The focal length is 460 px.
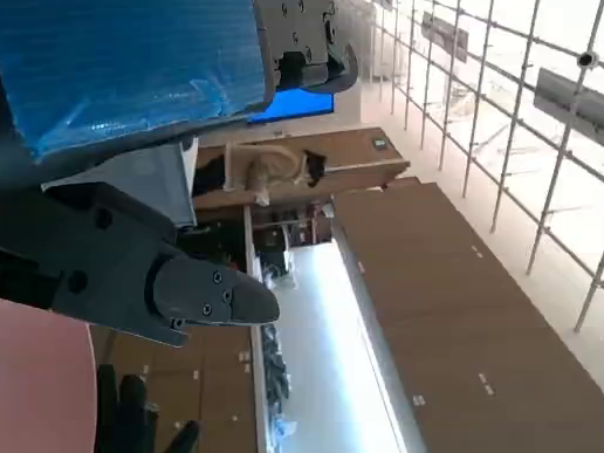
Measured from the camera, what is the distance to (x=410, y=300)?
8.457ft

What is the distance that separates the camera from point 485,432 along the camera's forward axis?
1.974 meters

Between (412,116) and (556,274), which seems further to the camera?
(412,116)

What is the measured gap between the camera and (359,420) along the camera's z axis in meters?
2.274

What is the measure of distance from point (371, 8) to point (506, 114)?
220.9 cm

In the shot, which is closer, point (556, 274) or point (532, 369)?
point (532, 369)

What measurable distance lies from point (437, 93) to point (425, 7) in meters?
0.820

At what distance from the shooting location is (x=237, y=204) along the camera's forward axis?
10.390 feet

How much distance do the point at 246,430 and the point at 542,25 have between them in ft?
10.398

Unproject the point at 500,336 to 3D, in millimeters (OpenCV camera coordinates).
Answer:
(1003, 557, 2375)

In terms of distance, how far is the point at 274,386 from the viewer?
95.20 inches

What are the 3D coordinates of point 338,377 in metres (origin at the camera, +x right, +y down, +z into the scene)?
(0.194, 0.802, 2.464)

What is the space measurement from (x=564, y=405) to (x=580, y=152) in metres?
1.661

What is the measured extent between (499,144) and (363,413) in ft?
8.205

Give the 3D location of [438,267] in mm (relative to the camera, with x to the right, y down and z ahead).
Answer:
(811, 243, 2783)

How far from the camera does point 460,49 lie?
4.071m

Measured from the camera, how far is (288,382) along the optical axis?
7.996 feet

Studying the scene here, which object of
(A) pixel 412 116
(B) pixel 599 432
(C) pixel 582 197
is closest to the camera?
(B) pixel 599 432

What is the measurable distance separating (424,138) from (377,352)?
2728mm

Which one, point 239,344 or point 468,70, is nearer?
point 239,344

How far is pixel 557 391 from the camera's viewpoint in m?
2.121

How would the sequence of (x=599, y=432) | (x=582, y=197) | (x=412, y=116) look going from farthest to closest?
1. (x=412, y=116)
2. (x=582, y=197)
3. (x=599, y=432)

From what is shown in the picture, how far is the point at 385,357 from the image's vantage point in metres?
2.348
